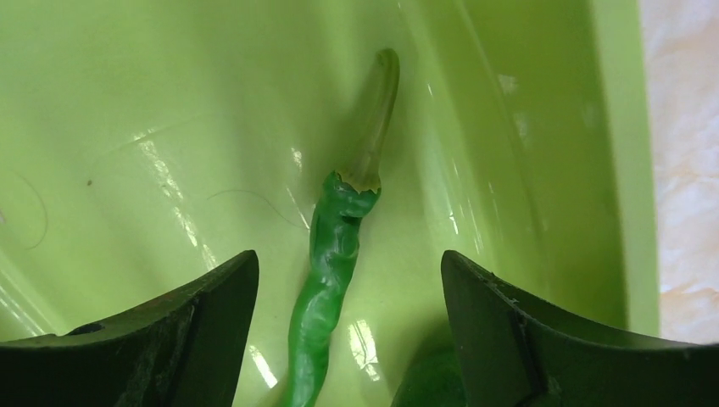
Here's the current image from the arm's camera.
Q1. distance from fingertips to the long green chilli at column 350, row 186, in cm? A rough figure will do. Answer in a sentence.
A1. The fingertips are 3 cm from the long green chilli.

